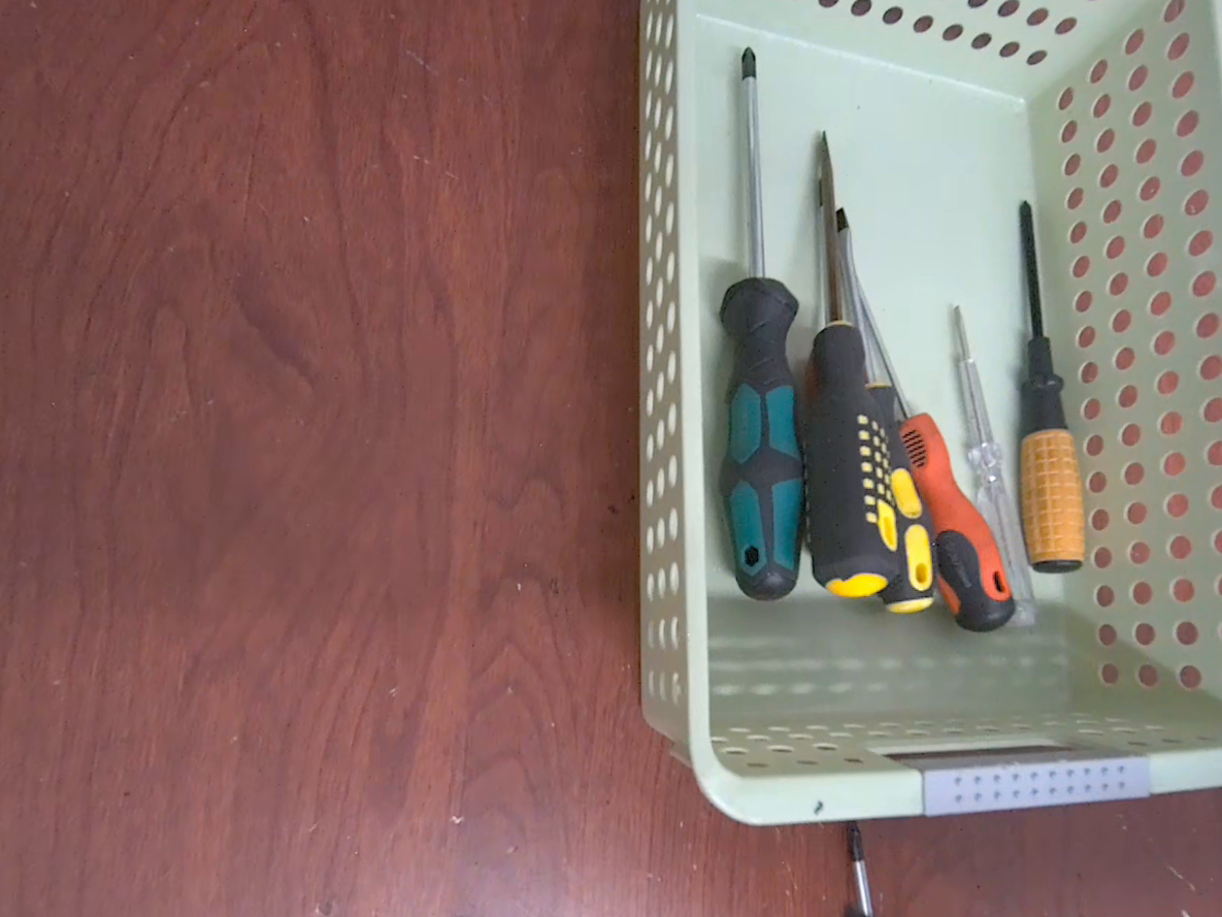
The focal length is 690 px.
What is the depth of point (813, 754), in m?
0.20
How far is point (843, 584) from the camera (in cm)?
22.7
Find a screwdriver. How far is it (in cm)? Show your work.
Pixel: (757, 307)
Opposite edges: (747, 48), (765, 599)
Size in pixels = sqrt((765 - 747)^2 + (599 - 48)^2) = 551 px
Actual size: about 21.1 cm
Depth = focal length * actual size / size in pixels = 690 * 21.1 / 551 = 26.4 cm
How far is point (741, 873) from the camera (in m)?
0.25
